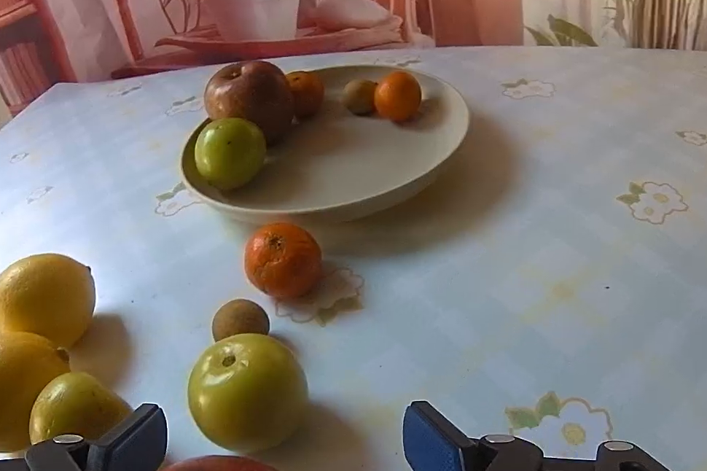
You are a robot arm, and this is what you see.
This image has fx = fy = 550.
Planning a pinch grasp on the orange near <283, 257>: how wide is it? 38 mm
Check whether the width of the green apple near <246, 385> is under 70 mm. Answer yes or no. yes
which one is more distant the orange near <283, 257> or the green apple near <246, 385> the orange
